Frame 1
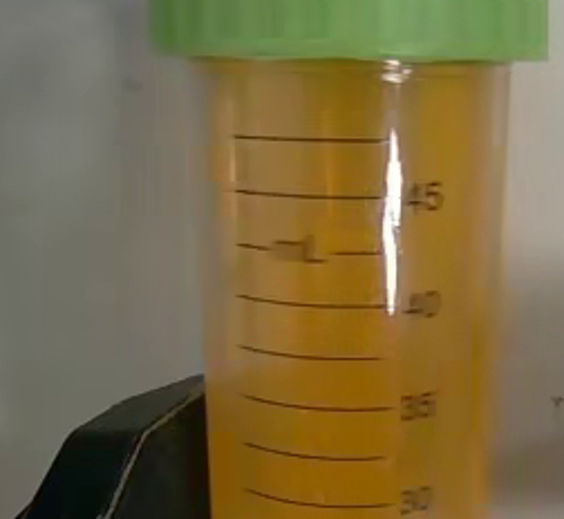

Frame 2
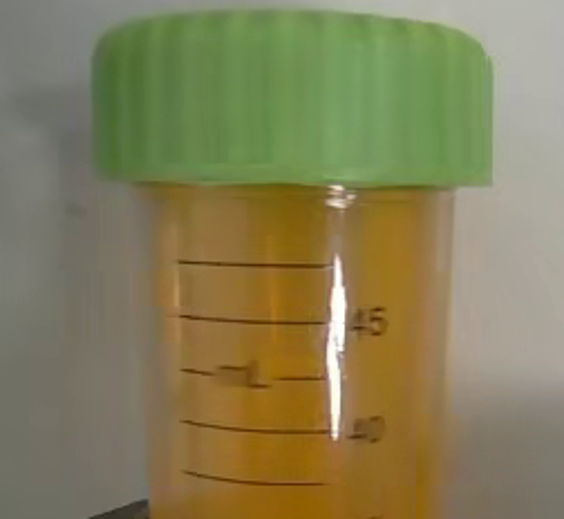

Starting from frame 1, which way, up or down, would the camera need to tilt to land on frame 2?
Up.

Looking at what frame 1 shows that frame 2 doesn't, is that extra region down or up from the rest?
Down.

